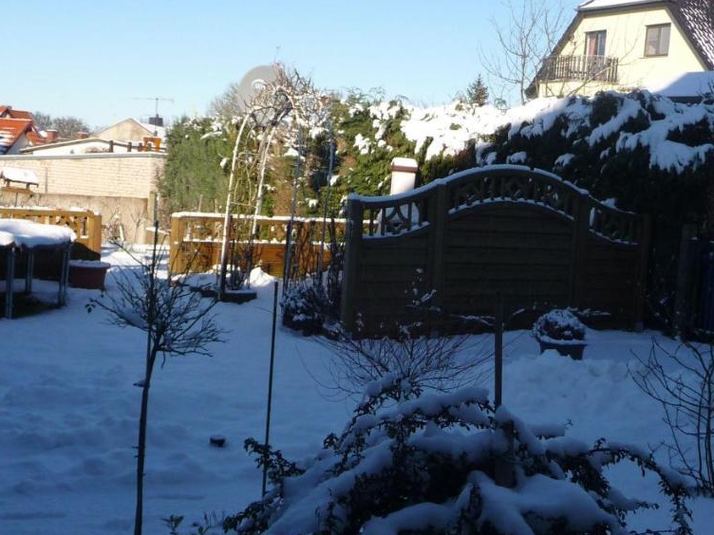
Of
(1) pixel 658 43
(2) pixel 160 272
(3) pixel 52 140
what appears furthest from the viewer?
(3) pixel 52 140

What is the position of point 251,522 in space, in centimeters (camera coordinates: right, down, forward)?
(-29, 71, 275)

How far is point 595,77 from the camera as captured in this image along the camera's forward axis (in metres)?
28.5

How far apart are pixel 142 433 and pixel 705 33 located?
86.4 feet

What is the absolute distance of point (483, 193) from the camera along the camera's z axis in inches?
457

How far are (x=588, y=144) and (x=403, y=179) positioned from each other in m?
2.87

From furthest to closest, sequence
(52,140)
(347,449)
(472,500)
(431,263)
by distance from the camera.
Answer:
(52,140) > (431,263) > (347,449) > (472,500)

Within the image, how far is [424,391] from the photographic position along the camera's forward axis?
7438 mm

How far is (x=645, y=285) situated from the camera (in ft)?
40.8

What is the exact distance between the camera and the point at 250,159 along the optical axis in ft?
64.6

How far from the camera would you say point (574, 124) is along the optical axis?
513 inches

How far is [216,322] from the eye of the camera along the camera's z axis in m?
12.5

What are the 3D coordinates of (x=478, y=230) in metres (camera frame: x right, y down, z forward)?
(1.41, -0.44, 11.38)

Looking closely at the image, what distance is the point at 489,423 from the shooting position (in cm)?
255

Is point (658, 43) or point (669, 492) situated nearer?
point (669, 492)

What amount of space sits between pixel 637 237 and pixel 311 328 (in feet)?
14.2

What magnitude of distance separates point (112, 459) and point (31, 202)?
64.4ft

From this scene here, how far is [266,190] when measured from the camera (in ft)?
66.8

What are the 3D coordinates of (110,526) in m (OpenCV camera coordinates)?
(-1.29, 1.37, 5.29)

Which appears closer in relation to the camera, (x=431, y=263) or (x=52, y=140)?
(x=431, y=263)

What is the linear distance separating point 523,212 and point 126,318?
6.19 meters

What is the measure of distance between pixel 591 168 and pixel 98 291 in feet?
25.8

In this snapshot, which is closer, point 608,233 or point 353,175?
point 608,233
